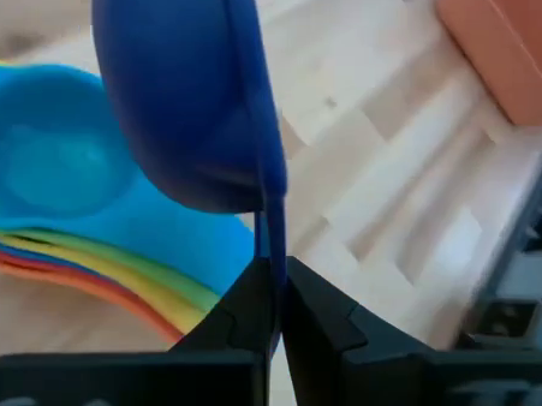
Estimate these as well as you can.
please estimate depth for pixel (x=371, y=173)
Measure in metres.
About 0.324 m from the camera.
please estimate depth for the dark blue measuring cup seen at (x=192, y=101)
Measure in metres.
About 0.075 m from the camera.
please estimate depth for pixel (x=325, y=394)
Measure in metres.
About 0.067 m from the camera.
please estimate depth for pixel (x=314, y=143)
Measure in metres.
About 0.297 m from the camera.
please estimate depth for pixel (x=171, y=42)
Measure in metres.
About 0.071 m from the camera.
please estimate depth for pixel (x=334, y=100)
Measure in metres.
About 0.320 m from the camera.
